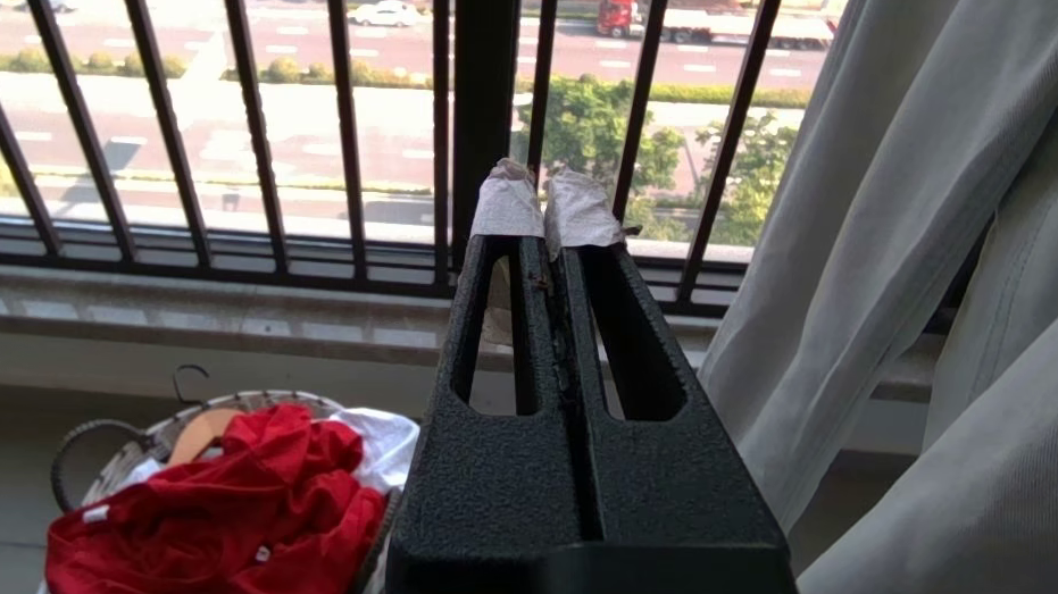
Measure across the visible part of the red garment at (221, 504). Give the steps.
True size ≈ 27.1 cm
Endpoints: (98, 503), (383, 507)
Apparent size = √((383 - 98)² + (507 - 503)²) = 285 px
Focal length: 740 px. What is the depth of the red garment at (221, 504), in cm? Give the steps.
Depth = focal length × true size / apparent size = 740 × 27.1 / 285 = 70.4 cm
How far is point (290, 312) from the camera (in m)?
1.215
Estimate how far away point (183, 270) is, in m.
1.231
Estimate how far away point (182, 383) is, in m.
1.318
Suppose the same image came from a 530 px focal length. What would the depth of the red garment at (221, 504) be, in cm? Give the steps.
Depth = focal length × true size / apparent size = 530 × 27.1 / 285 = 50.4 cm
